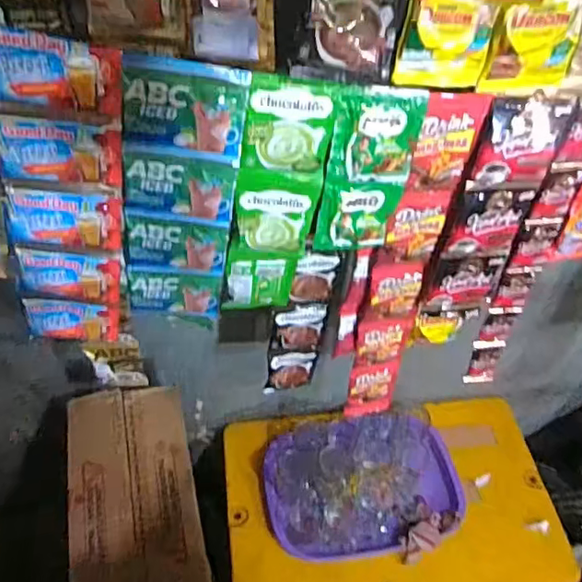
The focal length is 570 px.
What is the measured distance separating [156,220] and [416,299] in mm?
384

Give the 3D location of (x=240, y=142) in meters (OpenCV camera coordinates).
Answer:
(-0.051, -0.151, 0.573)

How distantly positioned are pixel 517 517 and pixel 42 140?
1155 millimetres

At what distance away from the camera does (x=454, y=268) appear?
0.743 meters

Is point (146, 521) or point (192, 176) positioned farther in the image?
point (146, 521)

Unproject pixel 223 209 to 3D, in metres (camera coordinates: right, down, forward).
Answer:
(-0.076, -0.091, 0.634)

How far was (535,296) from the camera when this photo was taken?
3.923 feet

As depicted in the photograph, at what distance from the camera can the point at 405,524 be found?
1139 mm

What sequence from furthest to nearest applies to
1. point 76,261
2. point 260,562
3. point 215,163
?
point 260,562 > point 76,261 > point 215,163

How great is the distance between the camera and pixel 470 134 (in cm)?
59.6

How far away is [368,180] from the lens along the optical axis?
621 millimetres

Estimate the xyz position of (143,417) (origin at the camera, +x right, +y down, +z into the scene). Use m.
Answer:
(-0.259, 0.222, 0.992)

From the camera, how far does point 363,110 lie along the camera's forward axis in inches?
22.33

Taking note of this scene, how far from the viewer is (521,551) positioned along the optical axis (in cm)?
117.4

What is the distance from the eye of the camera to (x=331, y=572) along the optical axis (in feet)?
3.726

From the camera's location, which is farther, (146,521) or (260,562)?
(260,562)

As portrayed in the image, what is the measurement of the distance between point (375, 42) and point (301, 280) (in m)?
0.352

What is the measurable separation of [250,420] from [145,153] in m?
0.887

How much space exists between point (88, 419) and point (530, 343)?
0.970 meters

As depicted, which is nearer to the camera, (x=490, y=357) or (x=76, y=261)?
(x=76, y=261)

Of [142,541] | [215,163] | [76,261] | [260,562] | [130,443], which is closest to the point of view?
[215,163]

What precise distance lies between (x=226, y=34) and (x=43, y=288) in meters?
0.384

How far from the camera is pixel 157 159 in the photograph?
58.2 cm
